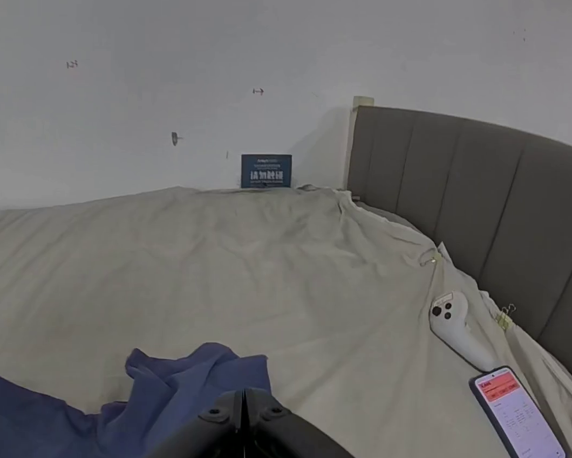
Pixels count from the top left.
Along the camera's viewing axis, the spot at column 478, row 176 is 49 cm out.
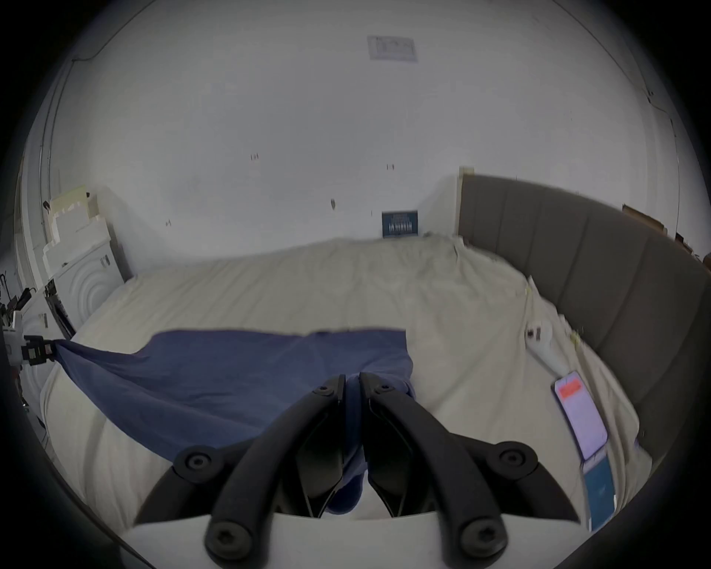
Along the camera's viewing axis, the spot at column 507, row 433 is 19 cm out.
